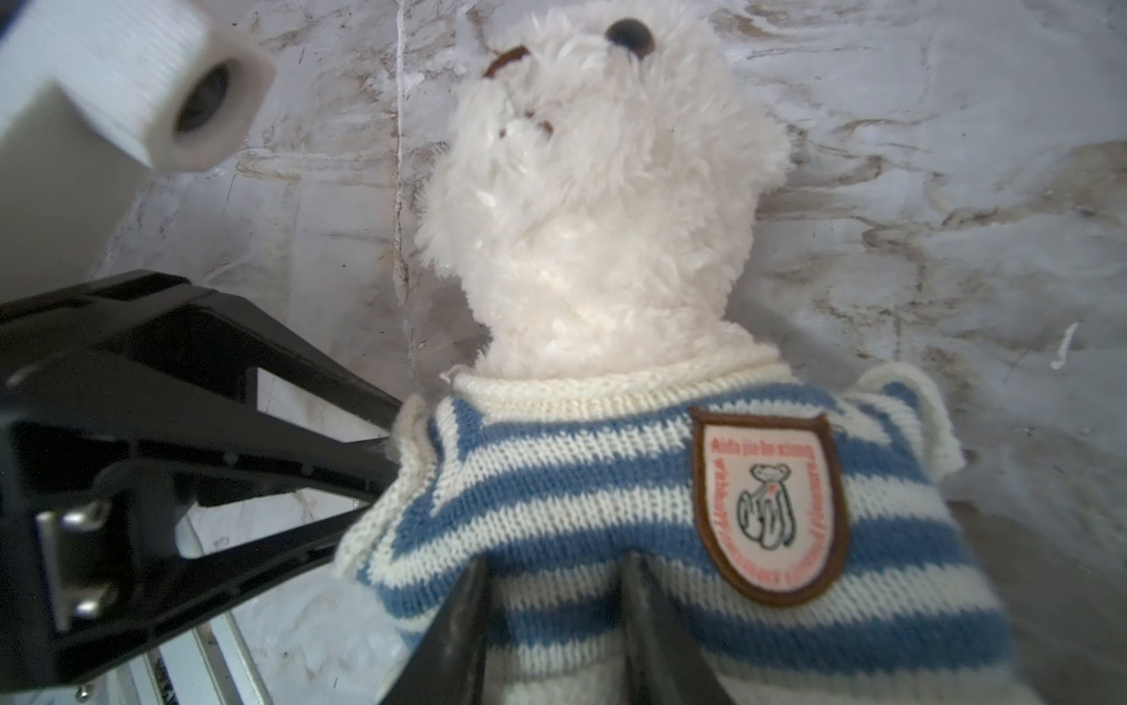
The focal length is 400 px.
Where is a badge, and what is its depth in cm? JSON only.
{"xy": [769, 500], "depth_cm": 8.7}
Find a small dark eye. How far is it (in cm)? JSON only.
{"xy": [628, 33], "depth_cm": 11.7}
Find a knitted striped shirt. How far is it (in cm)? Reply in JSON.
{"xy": [546, 478], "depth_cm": 9.3}
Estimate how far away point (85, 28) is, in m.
0.067
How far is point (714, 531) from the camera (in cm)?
8.5
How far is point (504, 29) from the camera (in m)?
0.268
